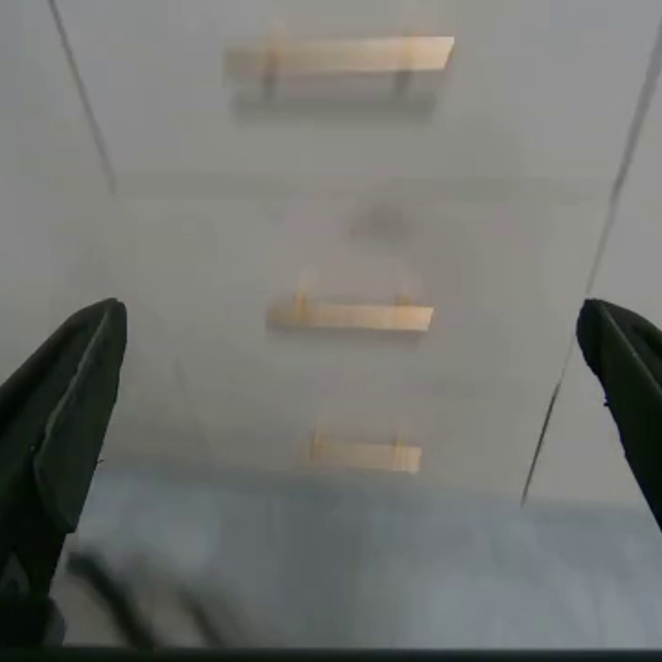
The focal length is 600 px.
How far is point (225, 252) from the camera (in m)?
0.540
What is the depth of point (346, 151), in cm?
44.5
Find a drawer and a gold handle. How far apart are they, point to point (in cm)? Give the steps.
Drawer: pixel (525, 111), depth ≈ 40.2 cm
Gold handle: pixel (394, 456), depth ≈ 74.0 cm
Offset in the image plane ≈ 30.6 cm
Depth offset = 74.0 - 40.2 = 33.8 cm
Total distance = sqrt(offset in the image plane^2 + depth offset^2) = sqrt(30.6^2 + 33.8^2) = 45.6 cm
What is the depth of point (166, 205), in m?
0.511
